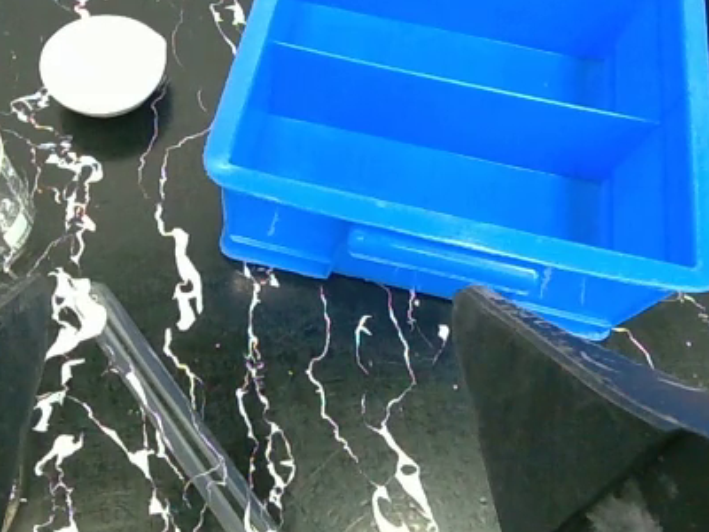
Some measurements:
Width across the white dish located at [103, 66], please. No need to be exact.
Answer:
~7 cm.
